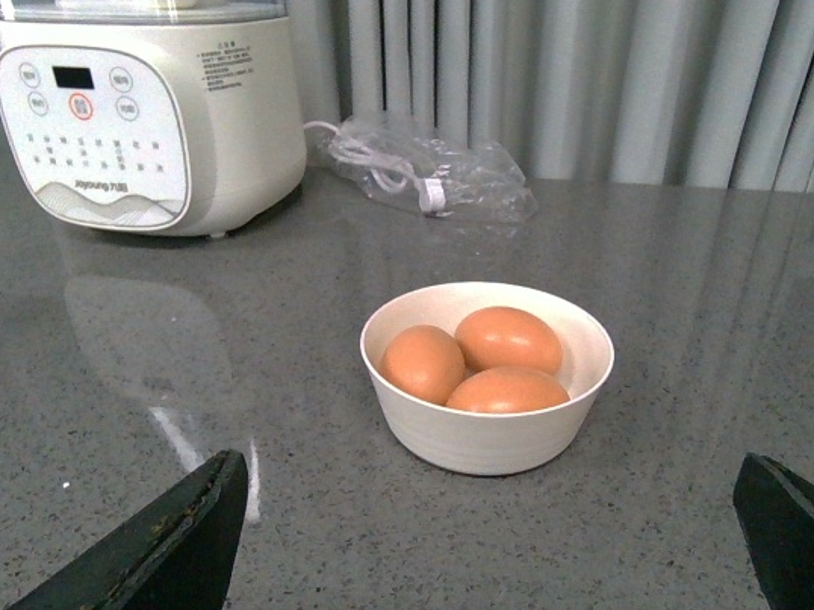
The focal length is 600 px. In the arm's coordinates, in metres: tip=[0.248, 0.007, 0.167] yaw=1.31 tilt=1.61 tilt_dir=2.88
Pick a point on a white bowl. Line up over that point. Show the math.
White bowl: pixel (484, 420)
Spot straight below the gripper: below the image
Gap right in the image ≈ 0.011 m
Gap up in the image ≈ 0.119 m
Image right, in the arm's axes = (cos(yaw), sin(yaw)) = (cos(1.31), sin(1.31)) = (0.258, 0.966)
Image up, in the arm's axes = (-sin(yaw), cos(yaw)) = (-0.966, 0.258)
Move = gap right × image right + gap up × image up = 0.011 × (0.258, 0.966) + 0.119 × (-0.966, 0.258) = (-0.112, 0.041) m
New position = tip + move = (0.248, 0.007) + (-0.112, 0.041) = (0.136, 0.048) m
Distance to move = √((-0.112)² + 0.041²) = 0.119 m
Lined up before moving (within 0.02 m)? 0.119 ≥ 0.02, so no
